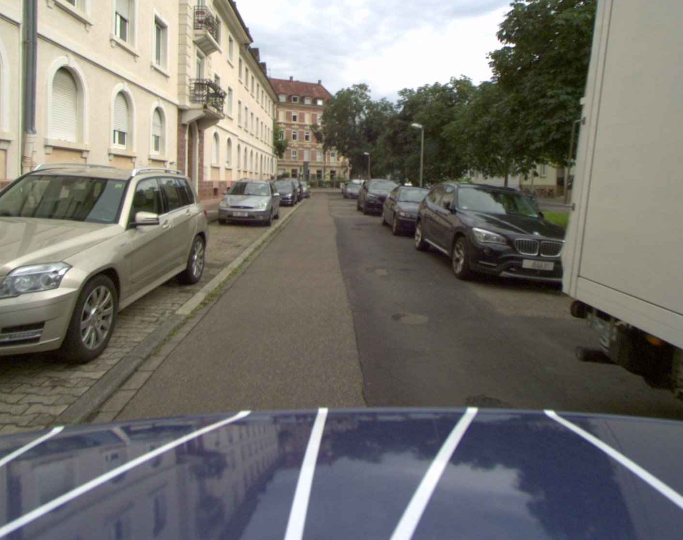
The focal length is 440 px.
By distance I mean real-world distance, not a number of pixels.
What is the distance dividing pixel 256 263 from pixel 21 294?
5.66 m

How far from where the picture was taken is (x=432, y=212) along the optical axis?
8.85 metres

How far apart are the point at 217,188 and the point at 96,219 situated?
54.8 ft

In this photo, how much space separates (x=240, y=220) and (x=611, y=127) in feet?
38.5

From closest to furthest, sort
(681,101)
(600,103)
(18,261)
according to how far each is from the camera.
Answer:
1. (681,101)
2. (600,103)
3. (18,261)

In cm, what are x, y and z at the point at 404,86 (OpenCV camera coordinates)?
(515, -1507, 3466)

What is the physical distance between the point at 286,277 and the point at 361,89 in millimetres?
49198

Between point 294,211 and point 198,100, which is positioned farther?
point 294,211

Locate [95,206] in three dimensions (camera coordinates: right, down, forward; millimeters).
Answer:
(-3717, -937, 6411)

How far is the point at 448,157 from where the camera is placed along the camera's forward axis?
87.0 feet

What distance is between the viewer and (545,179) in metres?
45.1

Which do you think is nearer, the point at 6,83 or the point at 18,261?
the point at 18,261

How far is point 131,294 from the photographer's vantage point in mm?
4410

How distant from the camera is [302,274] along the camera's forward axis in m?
7.72

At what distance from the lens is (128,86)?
1155 centimetres

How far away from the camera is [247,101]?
30.7m

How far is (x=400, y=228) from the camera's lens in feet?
38.6

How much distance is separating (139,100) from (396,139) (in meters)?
26.2

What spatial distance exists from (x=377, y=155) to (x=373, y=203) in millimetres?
28538

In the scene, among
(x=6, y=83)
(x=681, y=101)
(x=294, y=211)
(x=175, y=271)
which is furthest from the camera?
(x=294, y=211)

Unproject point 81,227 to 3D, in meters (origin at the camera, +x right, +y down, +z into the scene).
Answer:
(-2.74, -0.44, 4.51)

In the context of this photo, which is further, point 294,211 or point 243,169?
point 243,169

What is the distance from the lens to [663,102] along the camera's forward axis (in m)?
2.29
